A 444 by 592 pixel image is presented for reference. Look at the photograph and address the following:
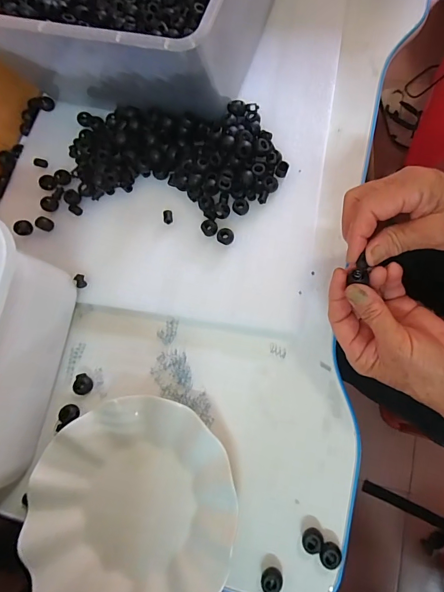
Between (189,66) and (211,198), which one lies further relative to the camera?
(211,198)

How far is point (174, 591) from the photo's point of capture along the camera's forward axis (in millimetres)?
335

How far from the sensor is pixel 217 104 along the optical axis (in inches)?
15.19

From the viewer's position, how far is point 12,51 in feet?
1.310

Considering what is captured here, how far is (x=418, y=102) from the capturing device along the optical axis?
3.371 feet

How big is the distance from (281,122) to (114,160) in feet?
0.645

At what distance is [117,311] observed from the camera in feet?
1.372

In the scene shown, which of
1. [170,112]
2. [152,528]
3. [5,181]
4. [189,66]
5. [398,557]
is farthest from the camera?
[398,557]

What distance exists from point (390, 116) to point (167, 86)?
0.943 meters

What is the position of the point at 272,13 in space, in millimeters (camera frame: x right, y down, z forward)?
(71, -374, 445)

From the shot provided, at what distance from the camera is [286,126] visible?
1.331 feet

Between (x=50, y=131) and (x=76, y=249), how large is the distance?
0.563ft

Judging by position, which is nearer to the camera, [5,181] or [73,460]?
[73,460]

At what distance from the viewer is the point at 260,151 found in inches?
15.09

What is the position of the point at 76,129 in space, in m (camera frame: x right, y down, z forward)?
(-0.169, -0.209, 0.475)

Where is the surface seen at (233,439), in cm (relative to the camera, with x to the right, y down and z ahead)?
(1.8, 13.1, 35.9)

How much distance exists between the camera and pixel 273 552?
331mm

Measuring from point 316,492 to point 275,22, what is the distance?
1.783ft

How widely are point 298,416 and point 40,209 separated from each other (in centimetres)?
36.2

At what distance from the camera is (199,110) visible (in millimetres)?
398

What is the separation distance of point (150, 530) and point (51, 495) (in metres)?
0.095

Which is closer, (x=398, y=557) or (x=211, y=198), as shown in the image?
(x=211, y=198)

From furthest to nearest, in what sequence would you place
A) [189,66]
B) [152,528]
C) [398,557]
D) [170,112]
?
1. [398,557]
2. [170,112]
3. [152,528]
4. [189,66]
